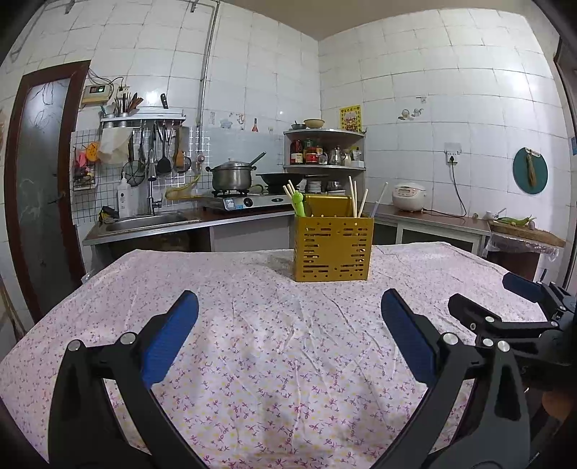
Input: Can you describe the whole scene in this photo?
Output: This is a kitchen with white tiled walls, seen over a large table with a speckled, patterned cover. A yellow perforated holder with sticks and utensils stands at the far side of the table, and behind it are a sink, a stove with cookware, corner shelves and a rice cooker on the counter. Black gripper parts with blue pads show in the foreground.
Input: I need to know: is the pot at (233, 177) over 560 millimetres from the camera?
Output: Yes
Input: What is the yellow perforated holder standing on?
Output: The table with the patterned cover
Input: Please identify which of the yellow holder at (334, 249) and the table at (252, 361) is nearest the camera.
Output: The table is nearer.
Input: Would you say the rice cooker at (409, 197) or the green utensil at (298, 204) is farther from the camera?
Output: The rice cooker is further away.
